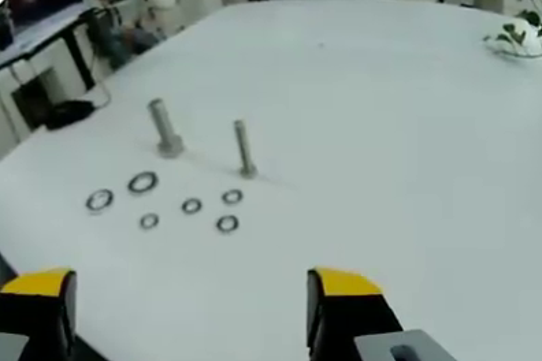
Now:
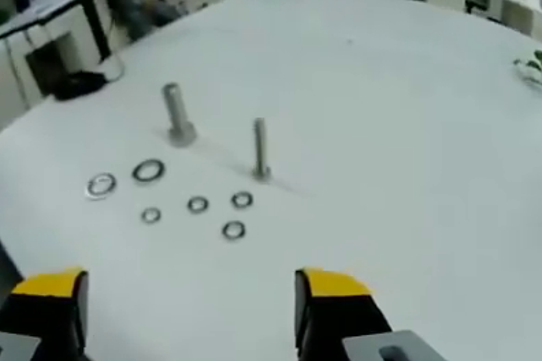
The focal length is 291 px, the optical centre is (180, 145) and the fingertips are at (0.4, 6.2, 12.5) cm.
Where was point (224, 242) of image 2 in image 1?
[219, 236]
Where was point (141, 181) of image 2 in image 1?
[136, 192]
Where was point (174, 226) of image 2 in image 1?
[171, 228]
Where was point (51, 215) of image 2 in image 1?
[53, 232]
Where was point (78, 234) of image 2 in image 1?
[81, 246]
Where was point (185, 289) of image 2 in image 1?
[187, 282]
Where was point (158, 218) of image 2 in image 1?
[155, 222]
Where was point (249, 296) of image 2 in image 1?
[248, 282]
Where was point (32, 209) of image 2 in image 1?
[34, 229]
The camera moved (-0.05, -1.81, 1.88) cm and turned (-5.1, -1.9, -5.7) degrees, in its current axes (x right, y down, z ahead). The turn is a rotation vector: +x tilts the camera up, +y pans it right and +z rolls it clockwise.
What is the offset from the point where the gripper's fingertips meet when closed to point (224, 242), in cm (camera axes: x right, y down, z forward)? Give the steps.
Same point in image 1: (219, 236)
Lens distortion: small
Corrected for the turn = (219, 236) rotated by (5.1, 1.9, 5.7) degrees = (220, 212)
Disparity in y = 212 − 242 = -30 px
Pixels from centre = 212 − 145 = 67 px
Depth = (focal length × move down − pixels from centre × move ahead) ÷ disparity = (291 × (-1.81) − 67 × 1.88) ÷ (-30) = (-526.71 − 125.96) ÷ (-30) = -652.67 ÷ (-30) = 21.8 cm
Right of the camera ≈ 3.5 cm
Down from the camera ≈ 7.6 cm
Offset = (right, down, depth) − fingertips = (3.5, 7.6, 21.8) − (0.4, 6.2, 12.5) = (3.1, 1.4, 9.3) cm
Between the fingers? no
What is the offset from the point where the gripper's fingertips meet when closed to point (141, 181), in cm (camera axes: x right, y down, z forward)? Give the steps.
Same point in image 1: (136, 192)
Lens distortion: small
Corrected for the turn = (136, 192) rotated by (5.1, 1.9, 5.7) degrees = (143, 162)
Disparity in y = 162 − 181 = -19 px
Pixels from centre = 162 − 145 = 17 px
Depth = (focal length × move down − pixels from centre × move ahead) ÷ disparity = (291 × (-1.81) − 17 × 1.88) ÷ (-19) = (-526.71 − 31.96) ÷ (-19) = -558.67 ÷ (-19) = 29.4 cm
Right of the camera = (x − centre x) × depth ÷ focal length = (141 − 180) × 29.4 ÷ 291 = -3.9 cm
Down from the camera = (y − centre y) × depth ÷ focal length = (181 − 145) × 29.4 ÷ 291 = 3.6 cm
Offset = (right, down, depth) − fingertips = (-3.9, 3.6, 29.4) − (0.4, 6.2, 12.5) = (-4.3, -2.6, 16.9) cm
Between the fingers? no
